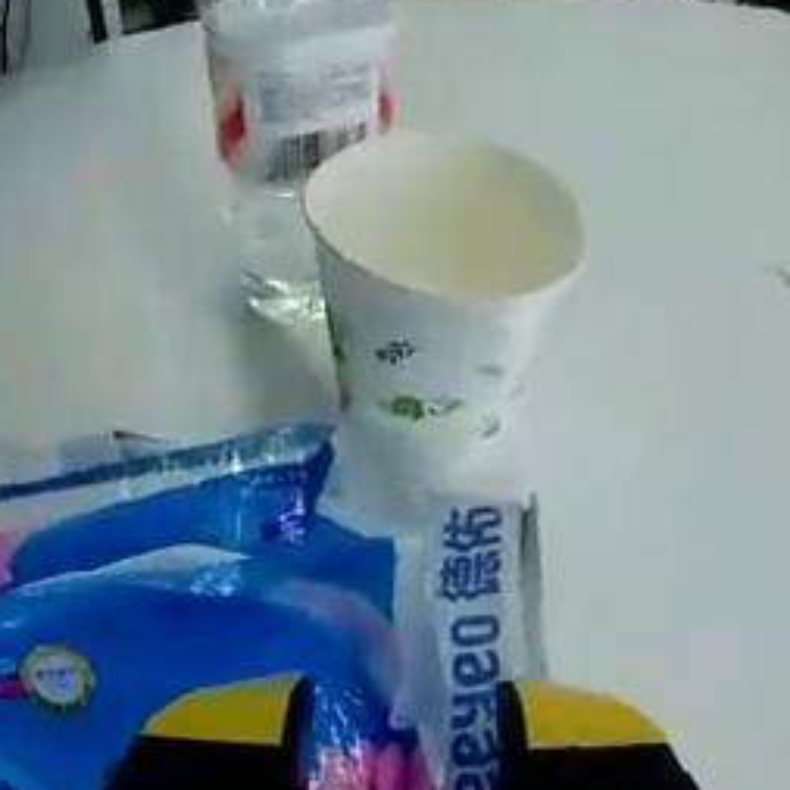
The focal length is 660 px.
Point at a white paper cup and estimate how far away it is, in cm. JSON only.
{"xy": [444, 232], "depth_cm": 16.1}
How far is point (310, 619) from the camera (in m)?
0.139
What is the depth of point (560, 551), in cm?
18.5
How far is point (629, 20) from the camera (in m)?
0.550
